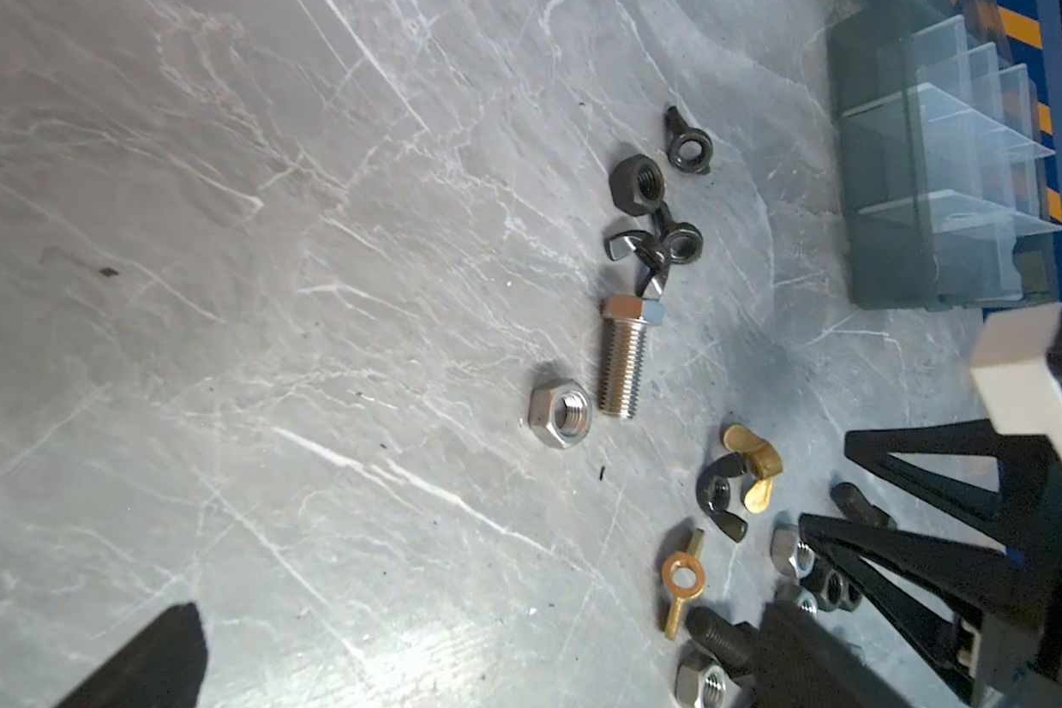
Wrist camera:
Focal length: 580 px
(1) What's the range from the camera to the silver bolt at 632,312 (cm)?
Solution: 24.6 cm.
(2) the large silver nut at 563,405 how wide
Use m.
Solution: 0.027 m.
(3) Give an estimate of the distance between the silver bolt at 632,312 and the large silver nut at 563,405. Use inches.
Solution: 1.9 in.
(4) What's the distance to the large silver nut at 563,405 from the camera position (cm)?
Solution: 23.8 cm.
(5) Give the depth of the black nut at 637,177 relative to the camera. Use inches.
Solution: 10.5 in.
